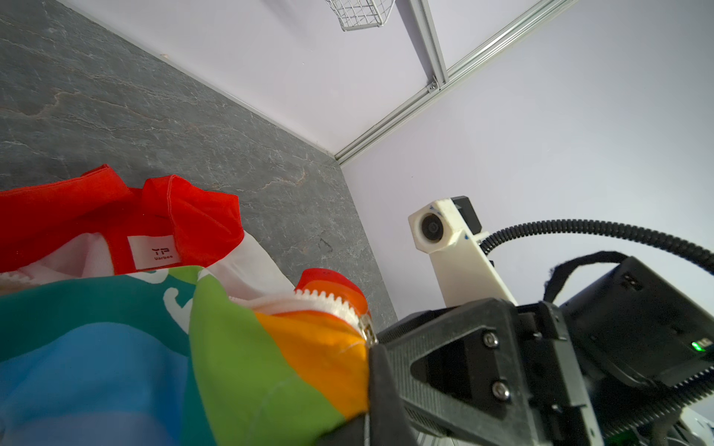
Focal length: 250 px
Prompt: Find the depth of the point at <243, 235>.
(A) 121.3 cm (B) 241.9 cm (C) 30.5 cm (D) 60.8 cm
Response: (C)

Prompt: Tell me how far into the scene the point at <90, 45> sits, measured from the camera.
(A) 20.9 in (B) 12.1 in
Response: (B)

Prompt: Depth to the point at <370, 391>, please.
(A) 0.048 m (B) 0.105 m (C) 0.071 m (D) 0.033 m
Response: (C)

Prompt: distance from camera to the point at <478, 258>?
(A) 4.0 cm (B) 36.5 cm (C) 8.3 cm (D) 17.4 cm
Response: (D)

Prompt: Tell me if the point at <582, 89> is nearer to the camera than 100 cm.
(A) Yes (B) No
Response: (A)

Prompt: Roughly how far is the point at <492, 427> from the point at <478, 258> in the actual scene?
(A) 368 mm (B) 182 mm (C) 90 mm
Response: (C)

